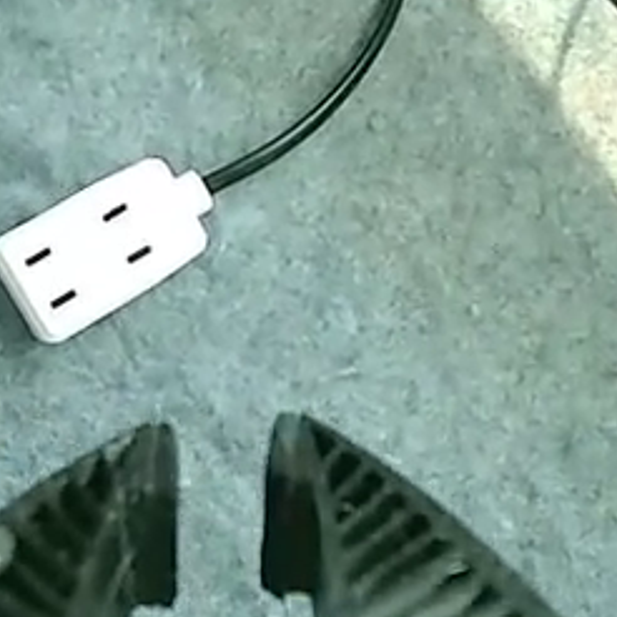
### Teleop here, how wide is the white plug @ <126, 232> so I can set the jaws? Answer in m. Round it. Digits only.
0.03

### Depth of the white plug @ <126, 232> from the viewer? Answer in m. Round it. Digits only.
0.28

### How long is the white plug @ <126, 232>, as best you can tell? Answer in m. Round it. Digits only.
0.06

